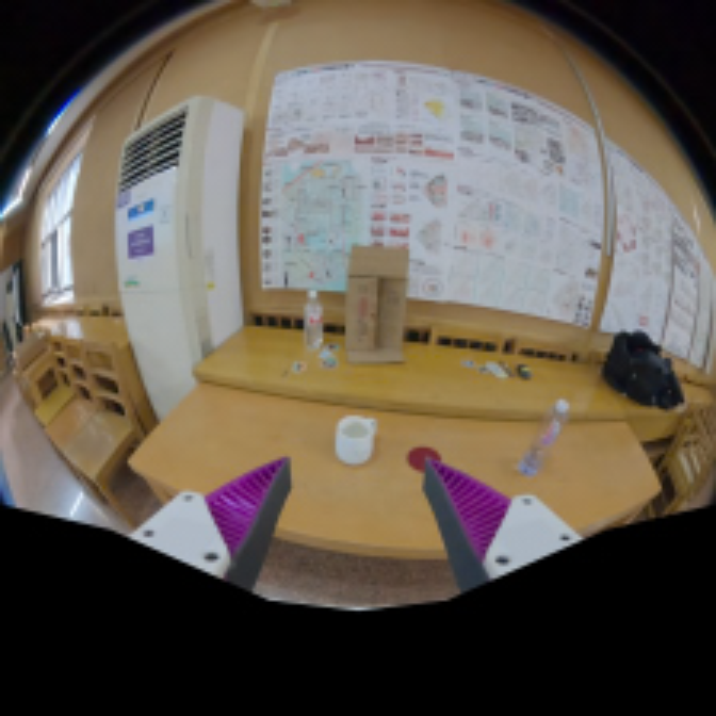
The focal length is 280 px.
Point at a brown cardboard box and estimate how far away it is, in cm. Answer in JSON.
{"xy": [375, 295], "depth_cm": 98.6}
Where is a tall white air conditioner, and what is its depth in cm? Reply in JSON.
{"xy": [177, 196], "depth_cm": 69.1}
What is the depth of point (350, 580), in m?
0.94
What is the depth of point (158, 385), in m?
1.12
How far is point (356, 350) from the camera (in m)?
1.09
